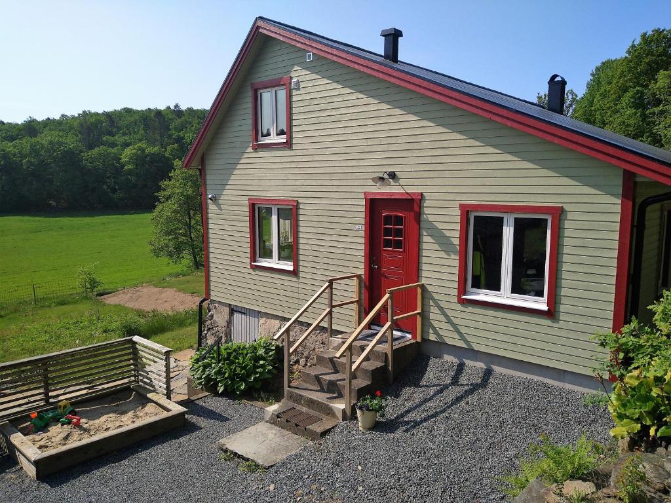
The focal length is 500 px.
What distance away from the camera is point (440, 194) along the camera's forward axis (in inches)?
339

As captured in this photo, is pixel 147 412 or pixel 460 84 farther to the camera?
pixel 460 84

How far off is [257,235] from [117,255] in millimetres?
32358

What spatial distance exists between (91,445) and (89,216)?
207 ft

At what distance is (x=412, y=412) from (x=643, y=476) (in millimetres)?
3637

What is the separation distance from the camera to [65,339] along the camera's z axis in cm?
1656

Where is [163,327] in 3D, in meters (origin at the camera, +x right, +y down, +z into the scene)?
(-6.02, 2.65, 17.52)

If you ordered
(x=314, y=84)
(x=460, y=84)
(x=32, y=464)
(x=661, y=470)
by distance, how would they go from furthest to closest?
1. (x=460, y=84)
2. (x=314, y=84)
3. (x=32, y=464)
4. (x=661, y=470)

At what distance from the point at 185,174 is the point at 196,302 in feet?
37.0

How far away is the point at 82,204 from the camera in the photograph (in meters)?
70.0

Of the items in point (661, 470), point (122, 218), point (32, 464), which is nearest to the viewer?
point (661, 470)

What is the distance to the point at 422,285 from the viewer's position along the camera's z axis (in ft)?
29.5

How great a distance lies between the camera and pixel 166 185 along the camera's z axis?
103 ft

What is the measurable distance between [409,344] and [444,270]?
57.3 inches

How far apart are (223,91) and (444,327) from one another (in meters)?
7.48

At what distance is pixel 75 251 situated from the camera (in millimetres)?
41438

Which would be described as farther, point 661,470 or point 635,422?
point 635,422

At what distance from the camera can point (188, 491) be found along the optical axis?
6391mm

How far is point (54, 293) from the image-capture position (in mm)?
25719

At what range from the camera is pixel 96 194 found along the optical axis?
7012 centimetres

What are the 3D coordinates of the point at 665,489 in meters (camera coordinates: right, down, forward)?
(2.69, 1.94, 4.08)

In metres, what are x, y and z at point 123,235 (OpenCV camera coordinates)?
(-21.31, -1.61, 50.34)

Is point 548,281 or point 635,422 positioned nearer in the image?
point 635,422
